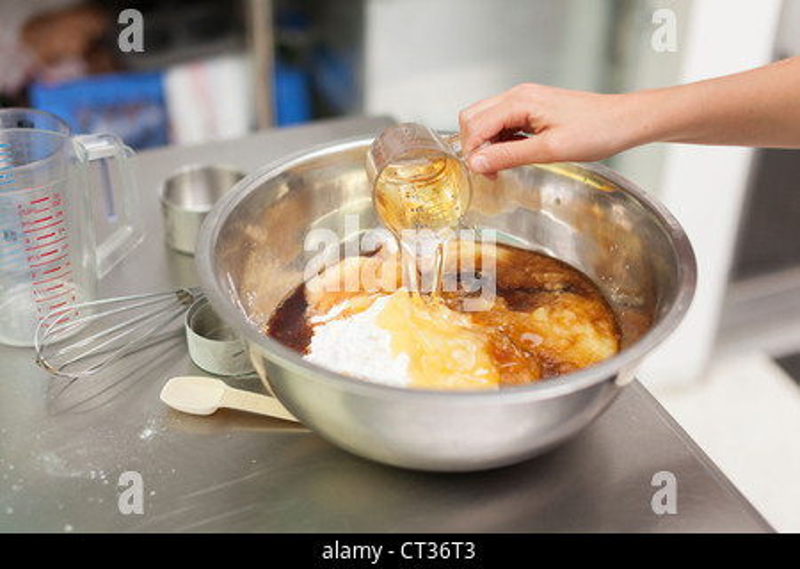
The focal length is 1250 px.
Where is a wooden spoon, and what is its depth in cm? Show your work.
Pixel: (219, 397)
Edge pixels: (162, 390), (296, 418)
Size in pixels = sqrt((296 - 162)**2 + (418 - 390)**2) = 137 px
Actual size ~ 10.4 cm
Depth = focal length * actual size / size in pixels = 1250 * 10.4 / 137 = 94.9 cm
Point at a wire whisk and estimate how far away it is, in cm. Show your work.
Pixel: (107, 329)
Edge pixels: (36, 354), (203, 296)
Size in pixels = sqrt((203 - 36)**2 + (354 - 296)**2) = 177 px
Actual size ~ 14.6 cm
Depth = focal length * actual size / size in pixels = 1250 * 14.6 / 177 = 103.1 cm
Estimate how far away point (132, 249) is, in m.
1.139
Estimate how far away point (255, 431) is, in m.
0.946
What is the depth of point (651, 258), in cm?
96.1
